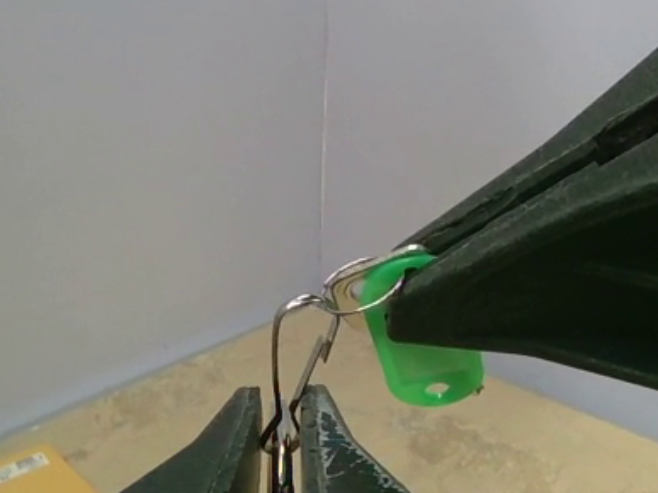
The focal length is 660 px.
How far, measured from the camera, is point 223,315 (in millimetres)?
842

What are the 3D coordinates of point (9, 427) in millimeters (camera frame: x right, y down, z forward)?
(-319, 180, 641)

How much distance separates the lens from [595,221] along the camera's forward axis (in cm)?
10.6

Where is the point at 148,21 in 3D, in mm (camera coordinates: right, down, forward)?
(-180, -224, 671)

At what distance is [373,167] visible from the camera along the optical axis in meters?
0.865

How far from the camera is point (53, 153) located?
627mm

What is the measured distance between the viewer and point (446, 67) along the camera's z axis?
0.764 meters

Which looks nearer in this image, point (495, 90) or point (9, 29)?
point (9, 29)

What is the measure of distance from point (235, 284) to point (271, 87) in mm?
249

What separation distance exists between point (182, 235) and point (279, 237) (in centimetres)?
16.0

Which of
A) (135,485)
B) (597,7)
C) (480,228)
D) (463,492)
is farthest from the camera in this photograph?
(597,7)

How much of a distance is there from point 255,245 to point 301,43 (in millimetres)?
259

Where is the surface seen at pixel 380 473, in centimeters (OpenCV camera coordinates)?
(0.7, 3.2, 9.2)

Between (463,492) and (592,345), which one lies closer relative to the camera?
(592,345)

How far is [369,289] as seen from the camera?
13.3 cm

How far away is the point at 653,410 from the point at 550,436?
12.2 cm

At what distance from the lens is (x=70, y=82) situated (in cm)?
62.5

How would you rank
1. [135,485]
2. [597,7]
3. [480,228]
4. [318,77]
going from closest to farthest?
[135,485] < [480,228] < [597,7] < [318,77]

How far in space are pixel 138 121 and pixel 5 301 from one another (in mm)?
223

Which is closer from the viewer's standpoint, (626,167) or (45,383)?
(626,167)

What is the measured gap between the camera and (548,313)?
4.87 inches

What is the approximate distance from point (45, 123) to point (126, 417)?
0.970ft

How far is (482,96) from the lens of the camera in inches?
29.15
